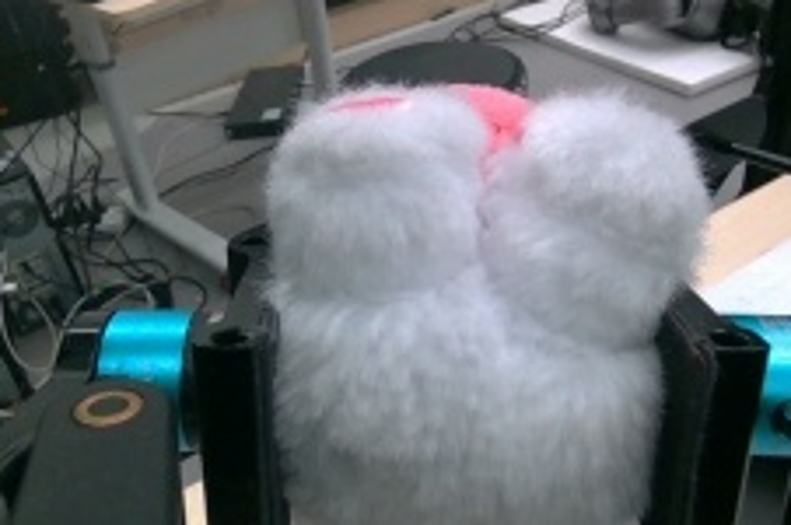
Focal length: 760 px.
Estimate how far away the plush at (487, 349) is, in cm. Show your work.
True size ≈ 4.0 cm
Edge pixels: (279, 337), (660, 359)
Size in the image = sqrt((660 - 279)^2 + (359 - 337)^2) = 382 px
Depth = focal length * true size / size in the image = 760 * 4.0 / 382 = 8.0 cm
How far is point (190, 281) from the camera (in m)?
1.630
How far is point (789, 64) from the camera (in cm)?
136.1
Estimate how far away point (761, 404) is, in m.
0.081
